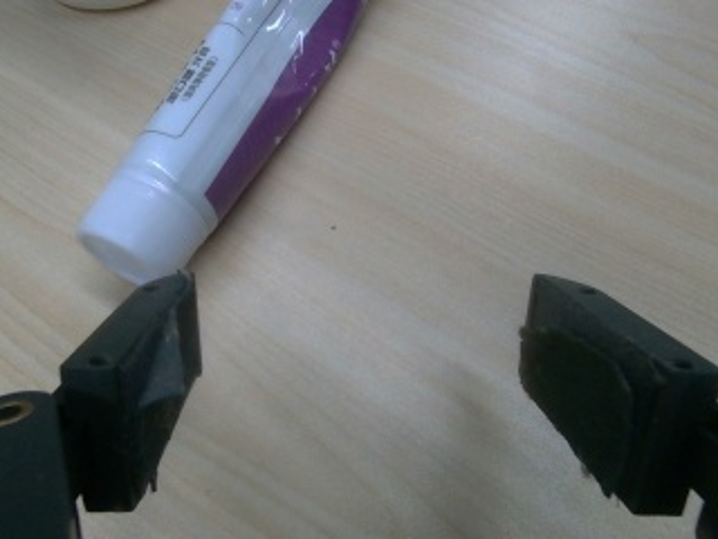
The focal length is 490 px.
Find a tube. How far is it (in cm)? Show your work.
Location: (259, 68)
Edge pixels: (171, 90), (268, 155)
Apparent span = √((268 − 171)² + (155 − 90)²) = 117 px
Actual span ≈ 3.2 cm
Distance = focal length × actual span ÷ apparent span = 490 × 3.2 ÷ 117 = 13.4 cm
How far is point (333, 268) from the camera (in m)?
0.142
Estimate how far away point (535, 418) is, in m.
0.122
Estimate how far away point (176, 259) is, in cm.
12.3
